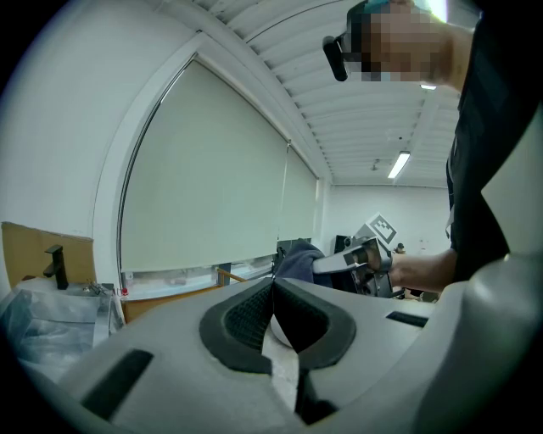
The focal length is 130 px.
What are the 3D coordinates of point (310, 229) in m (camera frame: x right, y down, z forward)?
(0.906, 0.311, 2.910)

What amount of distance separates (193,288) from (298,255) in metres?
1.345

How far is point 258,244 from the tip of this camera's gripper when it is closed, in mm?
1423

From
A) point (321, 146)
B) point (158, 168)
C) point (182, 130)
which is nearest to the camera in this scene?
point (158, 168)

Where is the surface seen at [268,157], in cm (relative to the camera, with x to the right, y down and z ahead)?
(-3.6, -78.0, 160.4)

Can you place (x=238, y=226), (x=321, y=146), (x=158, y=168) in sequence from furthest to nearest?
(x=321, y=146), (x=238, y=226), (x=158, y=168)

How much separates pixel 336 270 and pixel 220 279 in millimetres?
1320

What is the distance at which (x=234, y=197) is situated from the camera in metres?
1.206

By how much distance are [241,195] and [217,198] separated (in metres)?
0.274

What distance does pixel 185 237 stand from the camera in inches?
33.28

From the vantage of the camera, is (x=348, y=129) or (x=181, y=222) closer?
(x=181, y=222)

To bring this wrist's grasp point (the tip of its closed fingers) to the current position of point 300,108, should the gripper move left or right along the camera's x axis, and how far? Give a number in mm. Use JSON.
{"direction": "right", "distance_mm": 447}

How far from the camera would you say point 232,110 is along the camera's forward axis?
1093mm

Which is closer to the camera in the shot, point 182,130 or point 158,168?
point 158,168

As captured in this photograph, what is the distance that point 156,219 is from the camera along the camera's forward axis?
68.1 cm

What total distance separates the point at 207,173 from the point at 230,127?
22.22 inches

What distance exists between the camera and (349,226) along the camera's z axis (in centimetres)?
341.7

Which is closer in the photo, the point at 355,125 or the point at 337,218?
the point at 355,125

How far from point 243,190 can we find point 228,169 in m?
0.267

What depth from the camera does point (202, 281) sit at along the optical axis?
48.76 inches

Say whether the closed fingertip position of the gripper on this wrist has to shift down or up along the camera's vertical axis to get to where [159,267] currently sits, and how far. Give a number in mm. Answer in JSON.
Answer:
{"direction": "down", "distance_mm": 301}

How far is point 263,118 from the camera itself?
1.491 meters

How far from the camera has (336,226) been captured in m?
3.572

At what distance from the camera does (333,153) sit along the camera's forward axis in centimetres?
255.2

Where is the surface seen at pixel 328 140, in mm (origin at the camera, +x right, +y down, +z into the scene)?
(1138, -1507, 2200)

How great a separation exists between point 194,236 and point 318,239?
286.4 cm

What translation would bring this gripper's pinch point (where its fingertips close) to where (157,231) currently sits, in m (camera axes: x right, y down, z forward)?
(-0.766, 0.052, 0.576)
